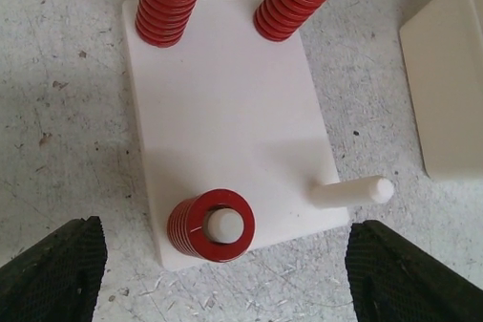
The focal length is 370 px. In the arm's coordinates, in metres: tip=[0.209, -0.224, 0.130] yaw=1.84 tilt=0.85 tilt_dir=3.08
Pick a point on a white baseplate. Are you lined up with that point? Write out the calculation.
White baseplate: pixel (221, 117)
Spot straight below the gripper: (173, 243)
Error right in the picture ≈ 0.034 m
Error up in the picture ≈ 0.073 m
Picture right, in the arm's axes = (cos(yaw), sin(yaw)) = (cos(1.84), sin(1.84)) = (-0.266, 0.964)
Picture up, in the arm's axes = (-sin(yaw), cos(yaw)) = (-0.964, -0.266)
Move = error right · picture right + error up · picture up = 0.034 · (-0.266, 0.964) + 0.073 · (-0.964, -0.266) = (-0.079, 0.013) m
Target = tip + move = (0.209, -0.224) + (-0.079, 0.013) = (0.130, -0.211) m
Distance to move = √((-0.079)² + 0.013²) = 0.080 m
Lined up (within 0.02 m)? 0.080 ≥ 0.02, so no
